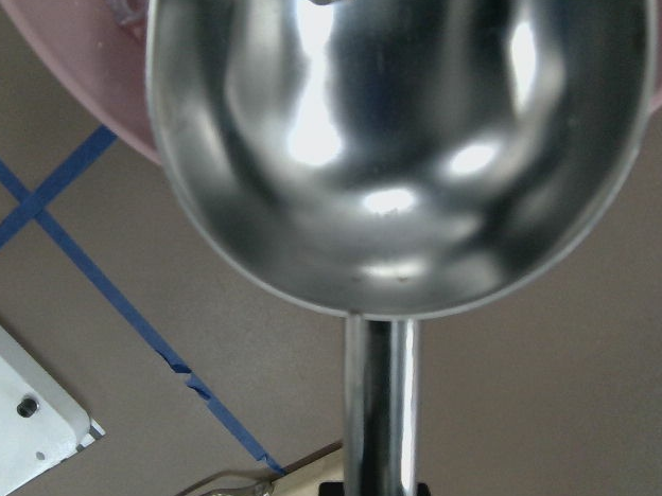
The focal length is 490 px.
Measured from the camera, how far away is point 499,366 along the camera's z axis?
254mm

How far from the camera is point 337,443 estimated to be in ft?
0.947

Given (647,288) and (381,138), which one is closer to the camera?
(381,138)

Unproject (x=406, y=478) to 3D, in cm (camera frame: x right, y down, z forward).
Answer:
(1.6, 5.0, 10.6)

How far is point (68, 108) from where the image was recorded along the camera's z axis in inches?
9.35

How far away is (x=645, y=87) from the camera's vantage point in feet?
0.358

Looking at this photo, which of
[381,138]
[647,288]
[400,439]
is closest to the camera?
[400,439]

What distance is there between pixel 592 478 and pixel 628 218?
15.2cm

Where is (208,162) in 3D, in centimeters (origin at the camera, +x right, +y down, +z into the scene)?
(-3.0, -2.1, 11.8)

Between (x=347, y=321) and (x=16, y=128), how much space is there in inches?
8.91

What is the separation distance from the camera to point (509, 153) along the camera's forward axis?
0.122 m

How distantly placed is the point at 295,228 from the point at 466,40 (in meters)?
0.064

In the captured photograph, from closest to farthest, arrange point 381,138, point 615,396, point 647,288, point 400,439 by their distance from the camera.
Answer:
point 400,439
point 381,138
point 647,288
point 615,396

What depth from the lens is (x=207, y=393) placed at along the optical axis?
0.953 ft

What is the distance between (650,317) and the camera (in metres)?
0.231

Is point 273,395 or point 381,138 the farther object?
point 273,395

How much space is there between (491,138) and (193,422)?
25.5cm

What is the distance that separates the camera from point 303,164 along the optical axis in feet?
0.412

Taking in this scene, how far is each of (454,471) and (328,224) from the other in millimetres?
221

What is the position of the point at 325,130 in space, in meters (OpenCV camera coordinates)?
(-0.002, -0.030, 0.127)

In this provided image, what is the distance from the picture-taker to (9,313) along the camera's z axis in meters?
0.291

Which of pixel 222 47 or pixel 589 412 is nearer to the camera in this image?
pixel 222 47

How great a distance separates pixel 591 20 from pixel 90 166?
0.743 feet
